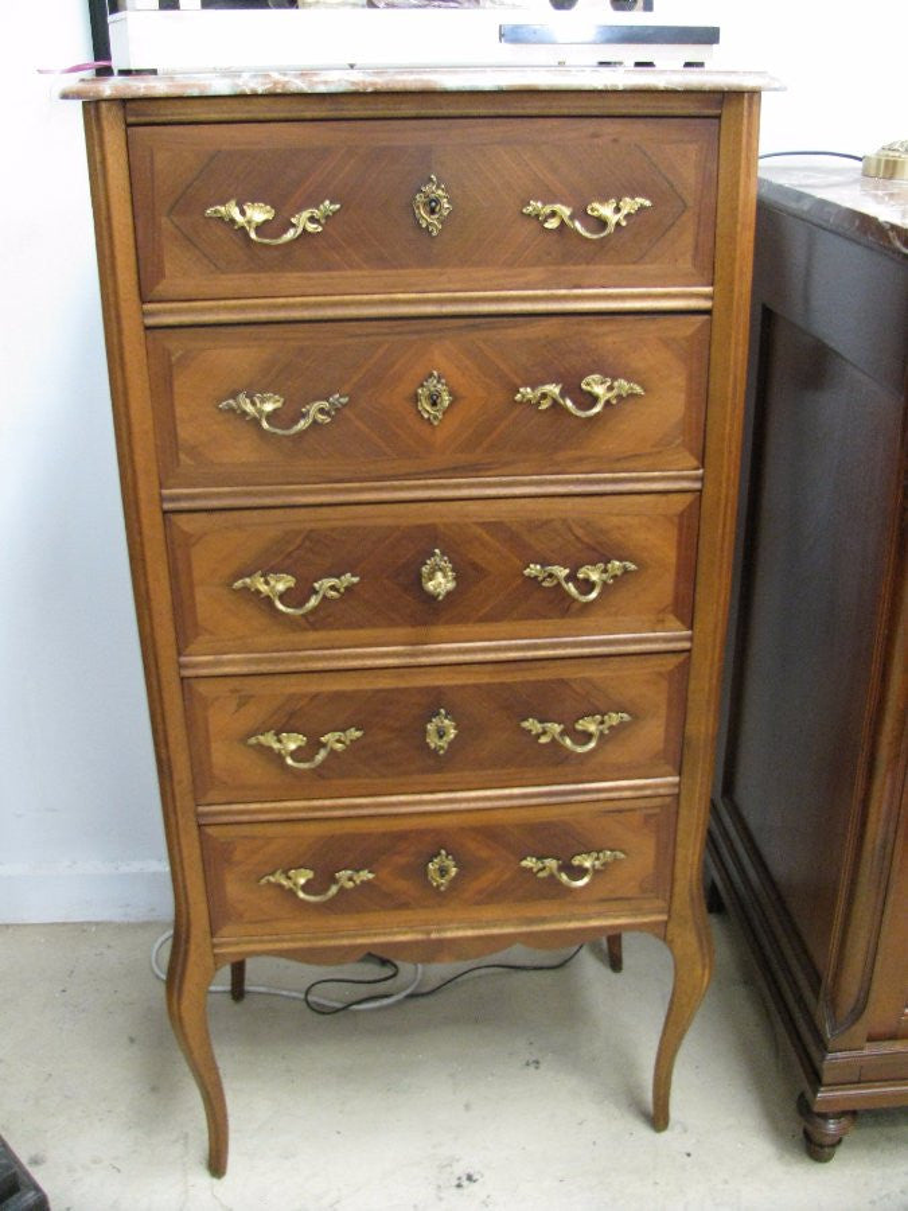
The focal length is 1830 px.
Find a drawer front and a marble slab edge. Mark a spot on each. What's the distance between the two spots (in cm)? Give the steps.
Drawer front: at (392, 194), depth ~ 165.8 cm
Marble slab edge: at (416, 84), depth ~ 161.0 cm
Offset across the image ~ 8.9 cm
Depth offset = 165.8 - 161.0 = 4.8 cm
Straight-line distance = sqrt(offset across the image**2 + depth offset**2) = sqrt(8.9**2 + 4.8**2) = 10.1 cm
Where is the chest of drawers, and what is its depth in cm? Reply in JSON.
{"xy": [427, 507], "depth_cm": 176.4}
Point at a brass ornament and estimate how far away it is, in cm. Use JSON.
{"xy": [267, 215], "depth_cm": 164.9}
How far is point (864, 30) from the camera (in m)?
2.206
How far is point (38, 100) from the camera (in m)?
2.088
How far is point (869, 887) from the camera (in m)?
1.905
